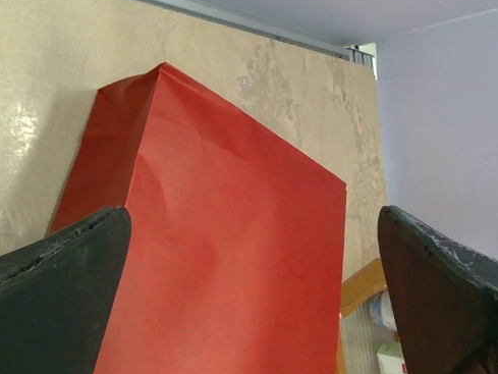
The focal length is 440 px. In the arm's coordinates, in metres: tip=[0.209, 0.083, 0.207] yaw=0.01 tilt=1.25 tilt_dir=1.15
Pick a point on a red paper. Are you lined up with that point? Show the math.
Red paper: at (227, 307)
Spot straight below the gripper: (9, 220)
Error right in the picture ~ 0.103 m
Error up in the picture ~ -0.053 m
Picture right, in the arm's axes = (cos(yaw), sin(yaw)) = (cos(0.01), sin(0.01)) = (1.000, 0.010)
Picture up, in the arm's axes = (-sin(yaw), cos(yaw)) = (-0.010, 1.000)
Move = error right * picture right + error up * picture up = 0.103 * (1.000, 0.010) + (-0.053) * (-0.010, 1.000) = (0.104, -0.052) m
Target = tip + move = (0.209, 0.083) + (0.104, -0.052) = (0.313, 0.031) m
Distance to move = sqrt(0.104**2 + (-0.052)**2) = 0.116 m
Lined up (within 0.02 m)? 0.116 >= 0.02, so no
